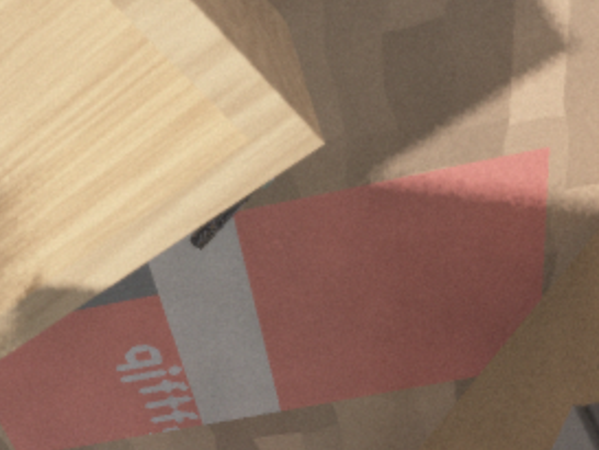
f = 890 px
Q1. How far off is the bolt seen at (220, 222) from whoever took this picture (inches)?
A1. 5.8 in

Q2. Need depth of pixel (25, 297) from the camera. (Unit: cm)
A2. 11.4 cm

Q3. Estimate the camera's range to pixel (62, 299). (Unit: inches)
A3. 4.6 in

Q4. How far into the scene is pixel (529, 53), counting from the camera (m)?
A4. 0.139 m

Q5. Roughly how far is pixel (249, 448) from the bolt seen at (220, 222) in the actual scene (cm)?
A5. 6.9 cm

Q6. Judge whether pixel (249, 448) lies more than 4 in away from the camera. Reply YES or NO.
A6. YES

